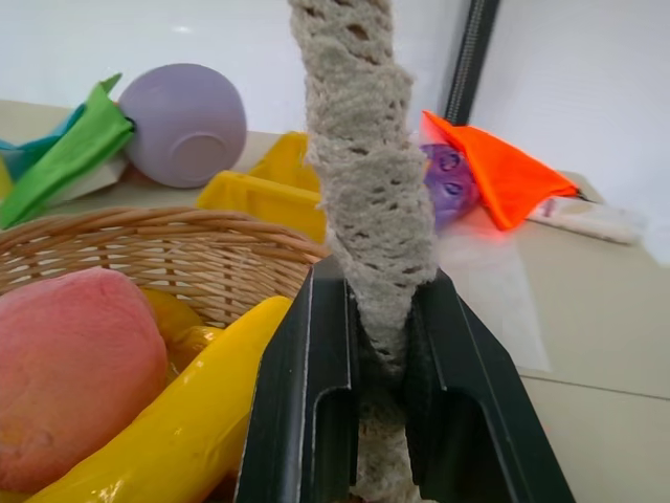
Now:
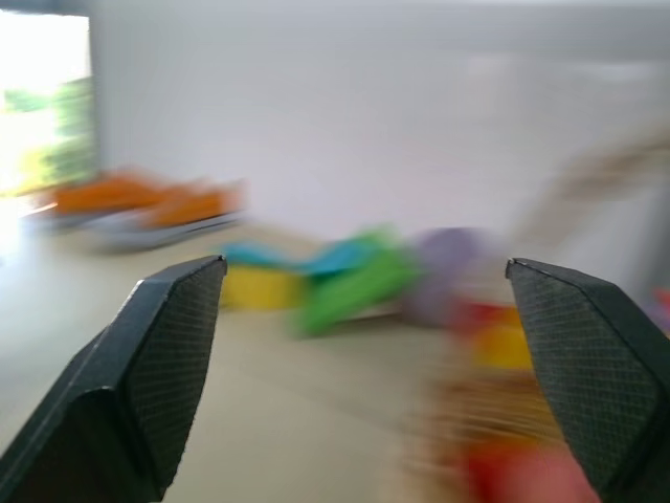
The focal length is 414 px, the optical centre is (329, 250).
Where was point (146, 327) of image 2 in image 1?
on the gripper
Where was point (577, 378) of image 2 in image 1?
on the gripper
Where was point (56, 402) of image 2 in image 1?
on the gripper
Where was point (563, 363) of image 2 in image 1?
on the gripper
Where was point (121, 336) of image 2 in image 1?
on the gripper
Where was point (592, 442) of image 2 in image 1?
on the gripper
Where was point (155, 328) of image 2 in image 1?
on the gripper
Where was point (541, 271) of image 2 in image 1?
on the gripper
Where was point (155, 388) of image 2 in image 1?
on the gripper
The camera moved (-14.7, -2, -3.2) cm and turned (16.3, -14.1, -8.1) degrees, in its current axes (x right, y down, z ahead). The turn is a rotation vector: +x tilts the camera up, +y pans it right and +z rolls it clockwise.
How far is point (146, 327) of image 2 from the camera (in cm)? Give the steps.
Same point in image 1: it moves with the camera, so can't triangulate
Depth ~ 6.3 cm
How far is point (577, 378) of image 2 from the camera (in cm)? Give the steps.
Same point in image 1: it moves with the camera, so can't triangulate
Depth ~ 7.4 cm
